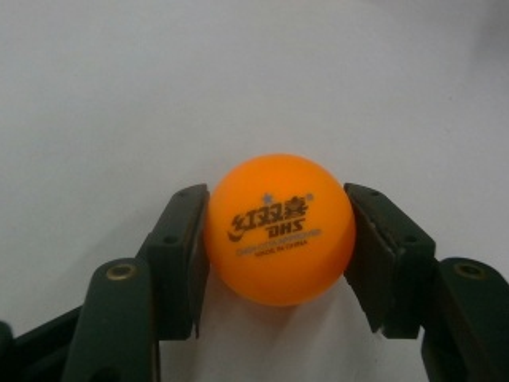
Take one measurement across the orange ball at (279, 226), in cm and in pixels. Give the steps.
Real size ~ 3.3 cm
Edges: (279, 155), (279, 304)
Size in pixels = 304 - 155 = 149 px
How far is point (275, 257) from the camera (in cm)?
6.6
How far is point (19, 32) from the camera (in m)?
0.149
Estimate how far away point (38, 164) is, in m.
0.118
